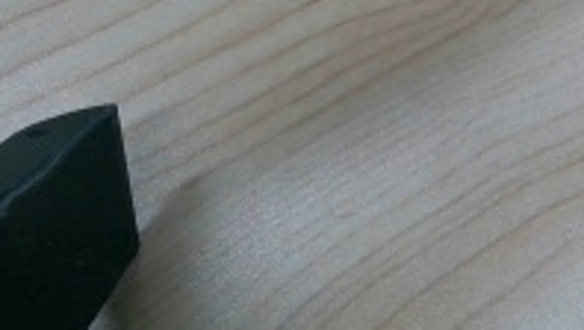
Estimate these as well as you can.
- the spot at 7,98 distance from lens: 12.4 cm
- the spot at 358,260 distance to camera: 10.6 cm
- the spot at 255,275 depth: 10.7 cm
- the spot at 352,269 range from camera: 10.5 cm
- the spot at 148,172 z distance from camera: 11.6 cm
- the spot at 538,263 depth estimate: 10.1 cm
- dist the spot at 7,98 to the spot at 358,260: 7.0 cm
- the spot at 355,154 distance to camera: 11.2 cm
